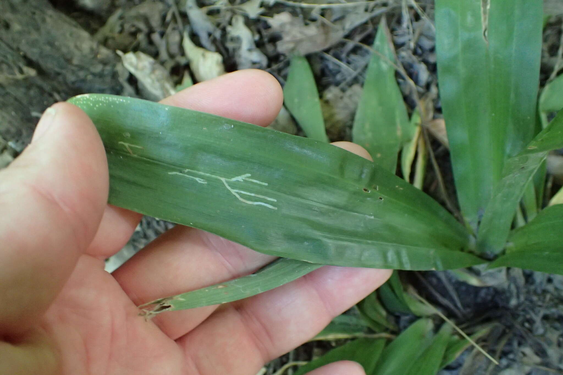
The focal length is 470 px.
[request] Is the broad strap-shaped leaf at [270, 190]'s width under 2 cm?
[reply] nope
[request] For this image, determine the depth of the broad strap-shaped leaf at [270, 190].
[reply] around 14.9 cm
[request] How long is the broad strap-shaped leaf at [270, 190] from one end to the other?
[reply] around 14.0 cm
